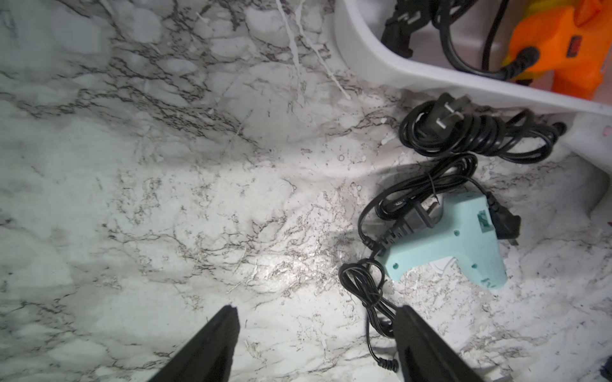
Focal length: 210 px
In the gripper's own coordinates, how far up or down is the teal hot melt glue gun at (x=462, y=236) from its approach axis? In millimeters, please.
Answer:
down: 26 mm
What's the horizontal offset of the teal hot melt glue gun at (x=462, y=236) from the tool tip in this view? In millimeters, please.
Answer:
right: 129 mm
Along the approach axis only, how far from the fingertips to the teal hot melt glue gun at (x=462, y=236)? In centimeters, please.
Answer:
approximately 8.7 cm
